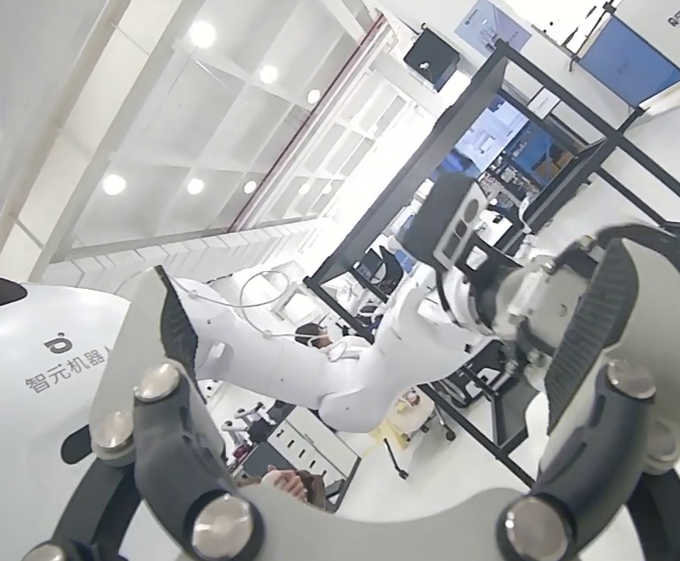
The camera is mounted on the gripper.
The distance from the camera to the spot at (x=341, y=127) comes out to 532 cm.
The real-world distance between the spot at (x=110, y=79) and the spot at (x=38, y=430) is approximately 344 cm.
The nearer to the camera, of the spot at (x=38, y=430) and the spot at (x=347, y=125), is the spot at (x=38, y=430).
The spot at (x=500, y=130) sits 272 cm from the camera.
